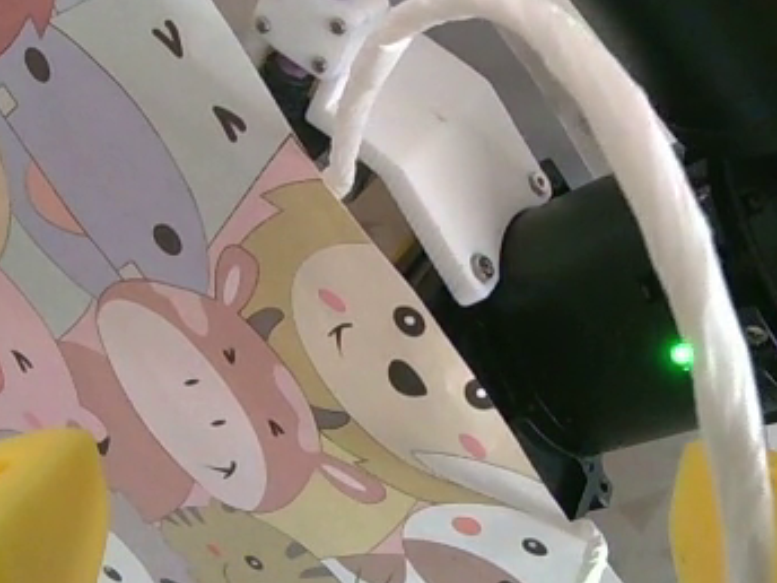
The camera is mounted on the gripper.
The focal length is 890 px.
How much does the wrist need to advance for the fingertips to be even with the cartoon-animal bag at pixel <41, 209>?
Approximately 75mm
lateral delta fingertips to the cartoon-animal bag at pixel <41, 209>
Left 67mm
